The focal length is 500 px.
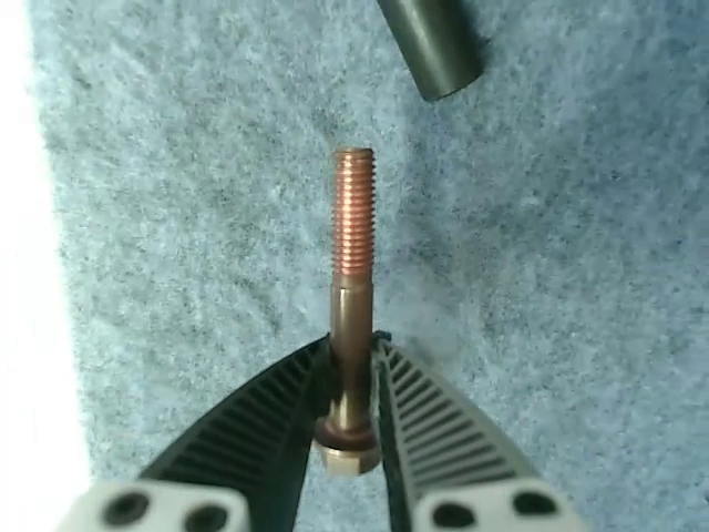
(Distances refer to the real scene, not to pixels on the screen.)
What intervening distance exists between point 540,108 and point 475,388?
103 mm

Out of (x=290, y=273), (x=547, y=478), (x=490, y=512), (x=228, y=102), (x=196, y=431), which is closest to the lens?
(x=490, y=512)

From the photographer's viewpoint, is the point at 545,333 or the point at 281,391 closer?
the point at 281,391

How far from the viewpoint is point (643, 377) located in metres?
0.193

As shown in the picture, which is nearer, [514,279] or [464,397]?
[464,397]

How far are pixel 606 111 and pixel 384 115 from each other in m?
0.065

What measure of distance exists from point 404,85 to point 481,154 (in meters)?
0.031

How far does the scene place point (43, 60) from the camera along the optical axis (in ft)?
0.432

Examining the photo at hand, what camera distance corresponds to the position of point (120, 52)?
13.2cm

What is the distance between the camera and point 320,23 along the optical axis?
132 millimetres

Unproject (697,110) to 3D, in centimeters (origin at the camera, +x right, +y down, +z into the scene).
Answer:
(10.2, -4.6, 14.8)

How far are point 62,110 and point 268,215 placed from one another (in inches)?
2.45

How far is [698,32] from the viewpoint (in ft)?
0.454

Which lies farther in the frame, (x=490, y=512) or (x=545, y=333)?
(x=545, y=333)

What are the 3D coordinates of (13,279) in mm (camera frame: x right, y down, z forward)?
(-108, 4, 159)

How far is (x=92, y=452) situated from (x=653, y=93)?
228 mm

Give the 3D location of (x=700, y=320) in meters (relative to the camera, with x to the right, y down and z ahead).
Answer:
(0.126, 0.020, 0.183)

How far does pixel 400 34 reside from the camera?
12.6 cm

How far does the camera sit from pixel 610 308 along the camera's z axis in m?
0.178

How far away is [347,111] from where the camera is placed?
14.2 cm

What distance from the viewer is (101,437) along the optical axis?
18.9 centimetres

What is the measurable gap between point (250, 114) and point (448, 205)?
6.5 cm

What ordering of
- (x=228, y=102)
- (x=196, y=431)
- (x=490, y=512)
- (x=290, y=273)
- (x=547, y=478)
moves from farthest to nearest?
1. (x=547, y=478)
2. (x=290, y=273)
3. (x=228, y=102)
4. (x=196, y=431)
5. (x=490, y=512)
